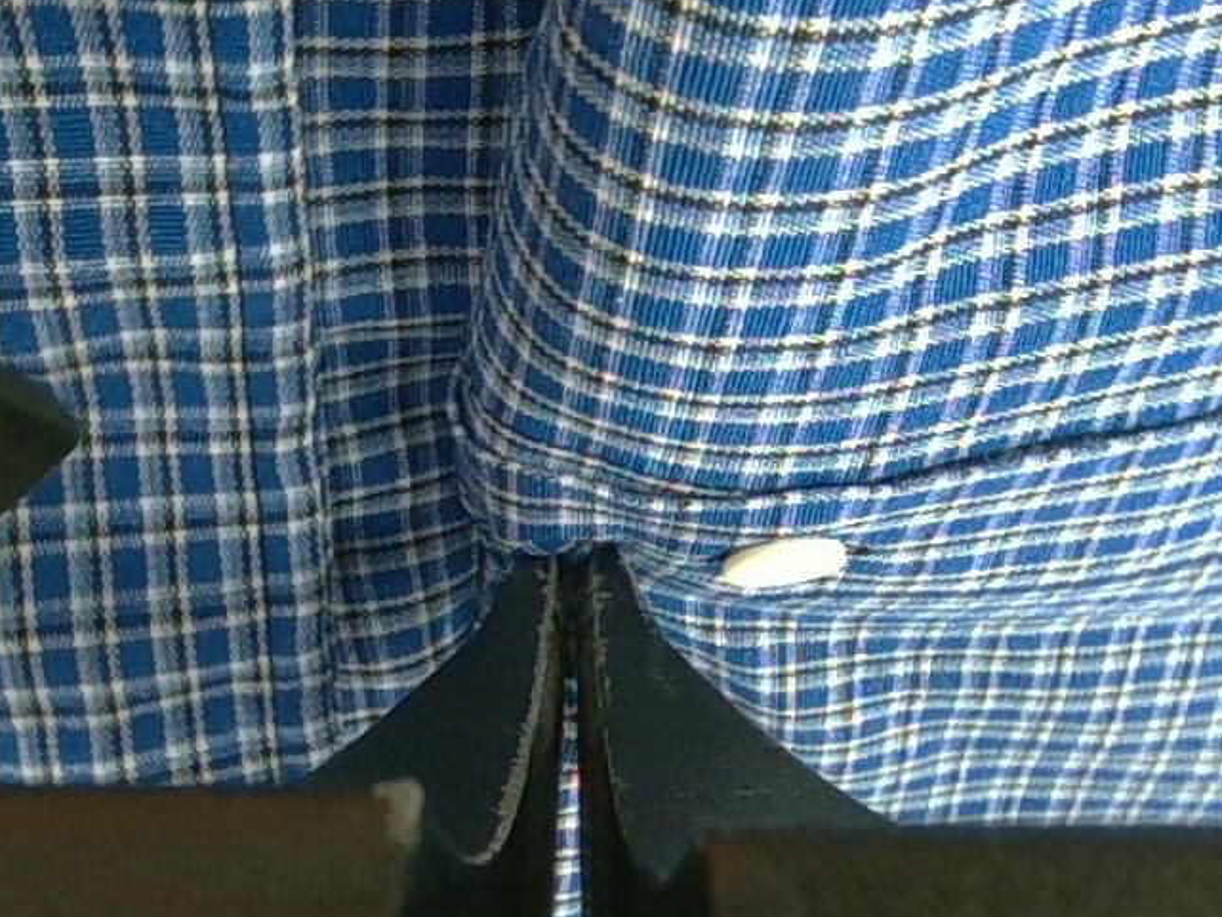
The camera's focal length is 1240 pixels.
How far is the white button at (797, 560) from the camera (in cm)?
14.6
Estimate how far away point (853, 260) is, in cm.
11.8
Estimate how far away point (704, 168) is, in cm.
11.0
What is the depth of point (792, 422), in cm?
12.8
